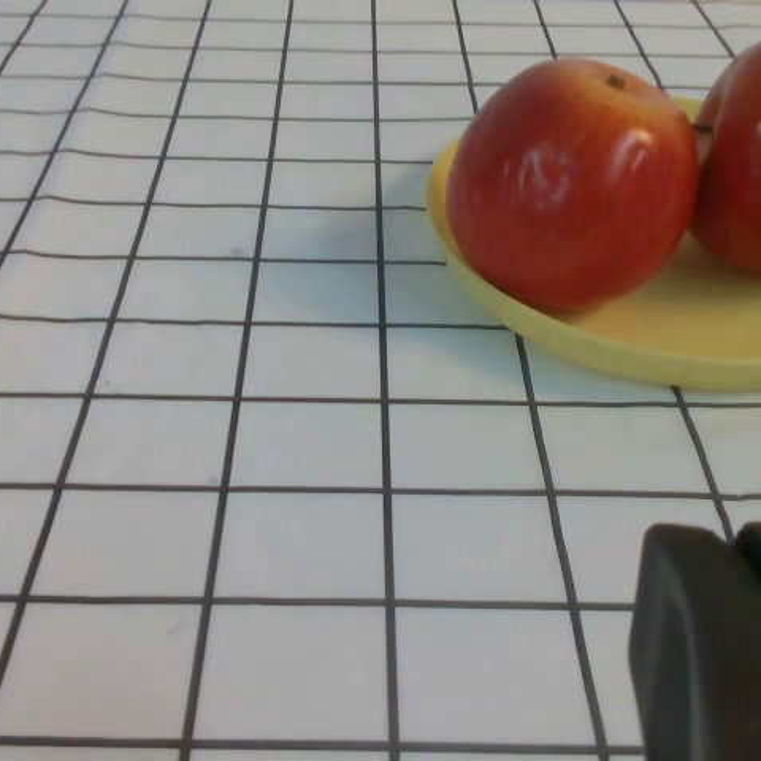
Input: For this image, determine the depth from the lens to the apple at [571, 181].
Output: Close to 29.4 cm.
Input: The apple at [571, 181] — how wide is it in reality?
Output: It's about 7.8 cm across.
